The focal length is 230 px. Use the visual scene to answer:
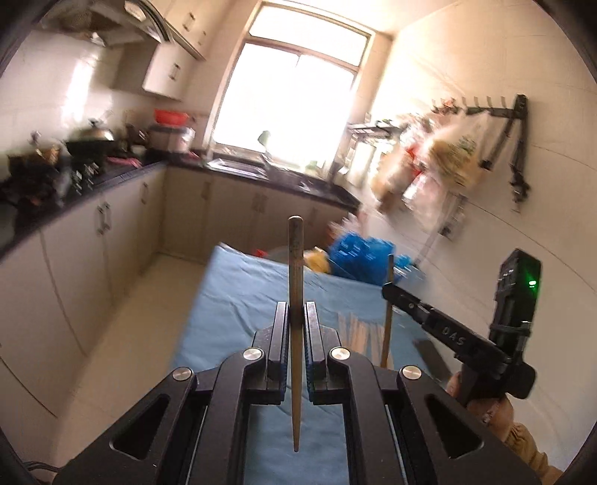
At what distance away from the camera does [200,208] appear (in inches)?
60.51

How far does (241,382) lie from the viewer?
63mm

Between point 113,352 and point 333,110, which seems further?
point 333,110

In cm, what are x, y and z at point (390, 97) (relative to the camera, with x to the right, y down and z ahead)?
(73.7, -119.8, 140.4)

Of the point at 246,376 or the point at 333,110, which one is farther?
the point at 333,110

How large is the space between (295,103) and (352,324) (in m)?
1.961

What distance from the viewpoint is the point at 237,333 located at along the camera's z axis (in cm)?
44.0

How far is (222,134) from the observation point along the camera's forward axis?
6.157ft

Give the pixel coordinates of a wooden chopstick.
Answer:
(295, 268)

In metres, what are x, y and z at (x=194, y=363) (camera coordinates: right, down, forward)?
(-0.177, 0.199, 0.335)

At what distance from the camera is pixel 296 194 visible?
5.157 ft

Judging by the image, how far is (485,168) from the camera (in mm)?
569

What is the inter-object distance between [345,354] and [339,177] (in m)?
2.075

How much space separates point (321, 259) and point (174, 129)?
1280mm

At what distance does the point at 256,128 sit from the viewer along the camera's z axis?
1883 mm

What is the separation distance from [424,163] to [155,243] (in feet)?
5.809

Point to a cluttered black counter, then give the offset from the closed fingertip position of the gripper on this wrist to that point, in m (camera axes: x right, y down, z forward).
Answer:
(112, 179), offset (-0.846, -0.357, 0.631)

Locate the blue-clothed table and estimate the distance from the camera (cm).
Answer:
[239,294], 54.7 cm

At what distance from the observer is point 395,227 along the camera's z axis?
1.159m
